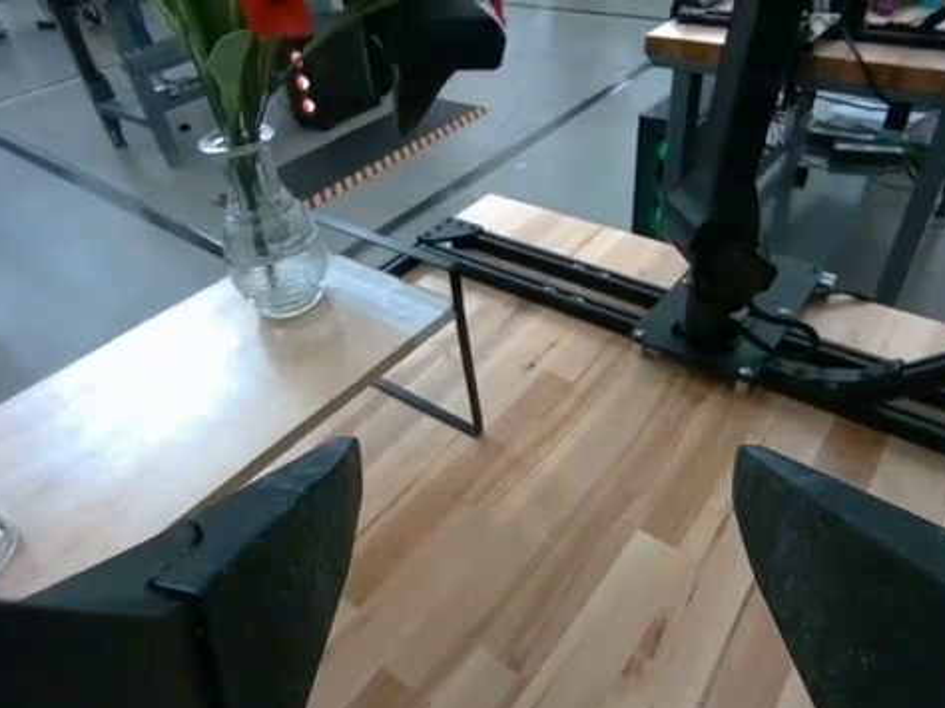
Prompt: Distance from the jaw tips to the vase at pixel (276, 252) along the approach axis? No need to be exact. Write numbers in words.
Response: Thirty-four centimetres

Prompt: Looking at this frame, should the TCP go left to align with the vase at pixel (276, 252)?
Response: Yes

